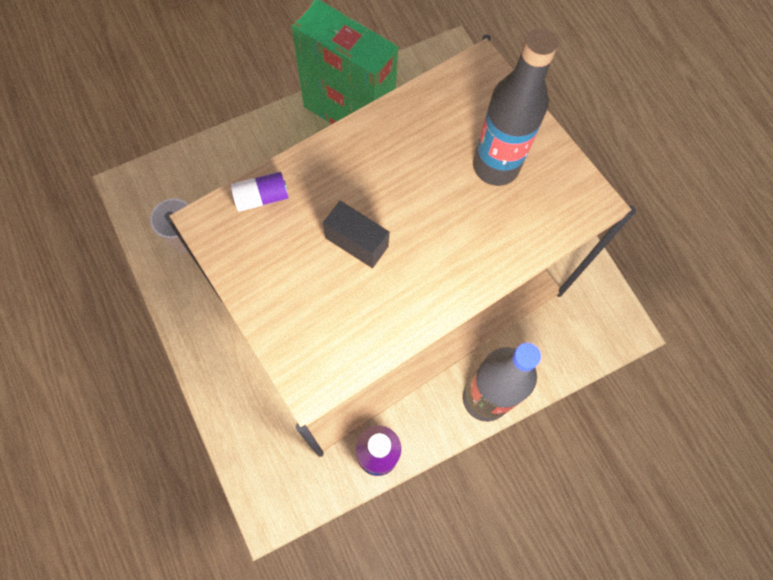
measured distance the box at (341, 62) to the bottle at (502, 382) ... 53.8 cm
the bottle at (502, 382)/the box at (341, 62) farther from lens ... The box
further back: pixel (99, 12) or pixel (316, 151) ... Pixel (99, 12)
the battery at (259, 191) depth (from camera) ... 79.4 cm
